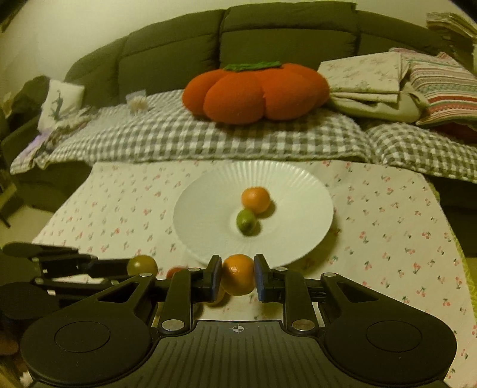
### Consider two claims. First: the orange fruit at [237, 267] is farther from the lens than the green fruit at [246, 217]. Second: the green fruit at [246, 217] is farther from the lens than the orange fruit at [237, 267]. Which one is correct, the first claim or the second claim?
The second claim

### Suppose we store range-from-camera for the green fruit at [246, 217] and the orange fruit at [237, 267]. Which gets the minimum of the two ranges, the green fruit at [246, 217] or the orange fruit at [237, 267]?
The orange fruit

